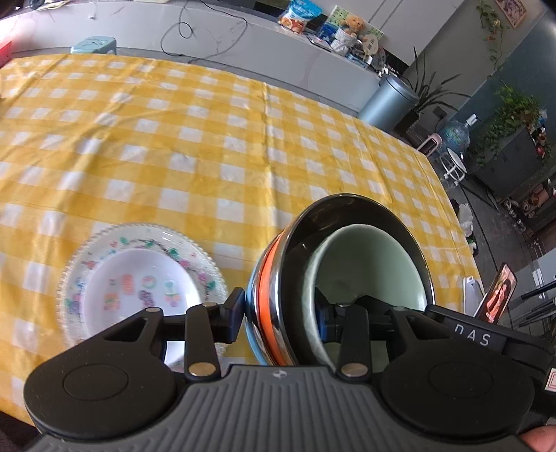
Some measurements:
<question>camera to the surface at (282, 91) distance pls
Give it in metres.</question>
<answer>0.493 metres</answer>
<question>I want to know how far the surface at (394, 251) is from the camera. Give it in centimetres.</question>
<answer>16.3 centimetres</answer>
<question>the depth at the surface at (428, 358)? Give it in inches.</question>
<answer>2.3 inches</answer>
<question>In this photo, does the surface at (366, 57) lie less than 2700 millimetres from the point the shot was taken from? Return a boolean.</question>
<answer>true</answer>
